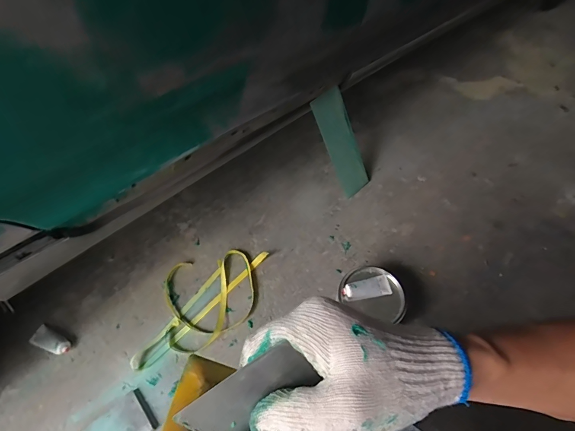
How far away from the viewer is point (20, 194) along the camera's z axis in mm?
516

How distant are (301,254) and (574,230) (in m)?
0.742

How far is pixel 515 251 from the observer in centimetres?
90.0

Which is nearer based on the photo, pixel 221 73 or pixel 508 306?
pixel 221 73

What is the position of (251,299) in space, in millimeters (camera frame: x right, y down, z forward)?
(-89, 207, 854)

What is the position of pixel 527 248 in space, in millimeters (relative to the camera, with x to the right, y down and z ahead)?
(630, 88, 905)

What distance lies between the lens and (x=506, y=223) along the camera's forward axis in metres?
0.912

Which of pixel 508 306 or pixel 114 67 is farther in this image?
pixel 508 306

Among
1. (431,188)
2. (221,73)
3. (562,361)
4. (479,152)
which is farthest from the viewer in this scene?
(479,152)

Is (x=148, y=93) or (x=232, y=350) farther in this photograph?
(x=232, y=350)

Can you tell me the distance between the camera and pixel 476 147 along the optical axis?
111.3cm

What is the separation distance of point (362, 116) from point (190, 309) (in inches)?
33.20

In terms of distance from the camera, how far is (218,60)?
24.48 inches

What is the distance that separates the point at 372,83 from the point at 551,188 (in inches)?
25.40

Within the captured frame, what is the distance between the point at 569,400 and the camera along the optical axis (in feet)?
0.795

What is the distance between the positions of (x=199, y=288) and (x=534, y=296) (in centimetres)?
84.0

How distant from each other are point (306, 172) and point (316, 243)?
0.241 m

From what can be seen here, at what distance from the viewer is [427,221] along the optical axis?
37.84 inches

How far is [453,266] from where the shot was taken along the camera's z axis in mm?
891

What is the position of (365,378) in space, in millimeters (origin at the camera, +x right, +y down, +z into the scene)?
(42, 87, 184)

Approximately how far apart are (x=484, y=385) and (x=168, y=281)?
30.85 inches

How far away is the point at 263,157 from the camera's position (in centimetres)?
104.8

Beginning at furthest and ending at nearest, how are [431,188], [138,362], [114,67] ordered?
1. [431,188]
2. [138,362]
3. [114,67]
